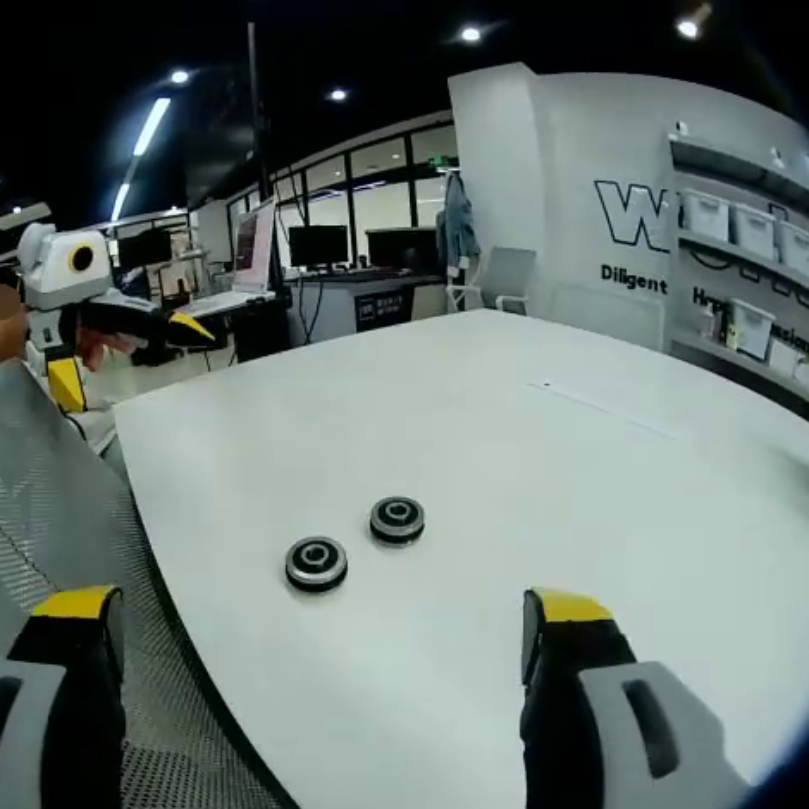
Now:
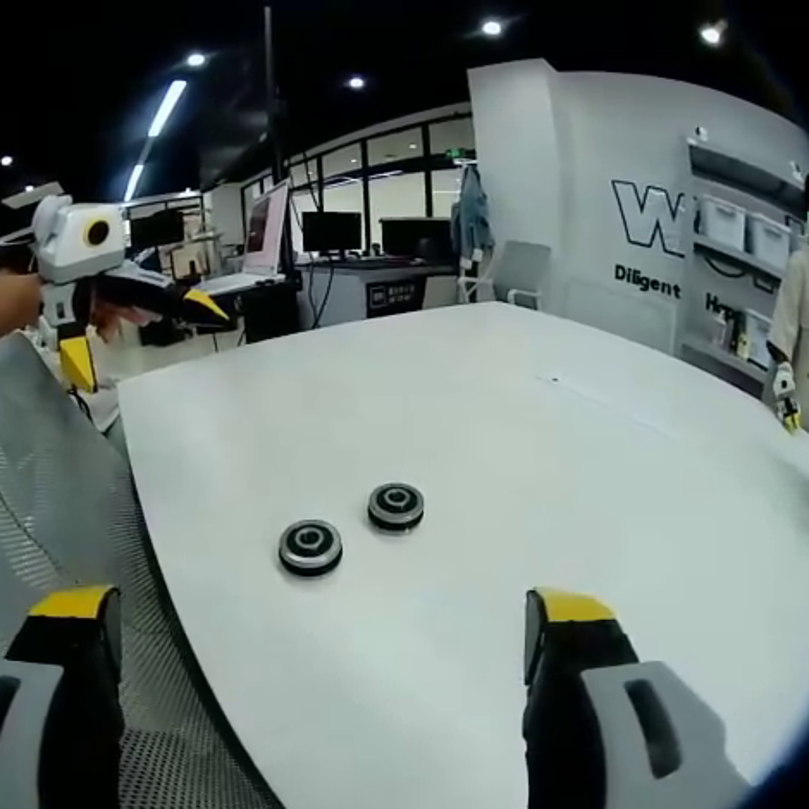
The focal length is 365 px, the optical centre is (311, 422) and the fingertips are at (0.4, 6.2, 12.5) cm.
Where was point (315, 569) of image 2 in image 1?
[321, 585]
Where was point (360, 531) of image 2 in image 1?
[364, 545]
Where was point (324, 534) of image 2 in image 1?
[329, 550]
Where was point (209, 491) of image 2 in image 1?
[211, 511]
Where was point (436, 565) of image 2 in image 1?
[436, 576]
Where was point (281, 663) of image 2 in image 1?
[292, 677]
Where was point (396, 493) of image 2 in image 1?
[397, 506]
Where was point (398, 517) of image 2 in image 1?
[400, 530]
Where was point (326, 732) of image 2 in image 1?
[339, 740]
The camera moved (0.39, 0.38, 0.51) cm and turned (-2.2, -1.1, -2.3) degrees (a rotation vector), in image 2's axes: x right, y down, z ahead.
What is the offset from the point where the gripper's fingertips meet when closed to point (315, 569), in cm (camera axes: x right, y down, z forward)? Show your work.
In image 1: (321, 585)
Lens distortion: small
With the camera's turn undone = (321, 585) rotated by (2.2, 1.1, 2.3) degrees = (322, 569)
Shift in x = 322 - 315 = 7 px, too small to triangulate
Depth ≈ 22.1 cm
Right of the camera ≈ 0.3 cm
Down from the camera ≈ 9.5 cm
Offset = (right, down, depth) - fingertips = (0.3, 9.5, 22.1) - (0.4, 6.2, 12.5) = (-0.1, 3.3, 9.6) cm
Between the fingers? no
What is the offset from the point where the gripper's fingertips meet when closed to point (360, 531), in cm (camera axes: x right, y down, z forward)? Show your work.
In image 1: (364, 545)
Lens distortion: small
With the camera's turn undone = (364, 545) rotated by (2.2, 1.1, 2.3) degrees = (366, 532)
Shift in x = 366 - 360 = 6 px, too small to triangulate
Depth ≈ 26.5 cm
Right of the camera ≈ 3.7 cm
Down from the camera ≈ 8.2 cm
Offset = (right, down, depth) - fingertips = (3.7, 8.2, 26.5) - (0.4, 6.2, 12.5) = (3.3, 2.0, 14.0) cm
Between the fingers? no
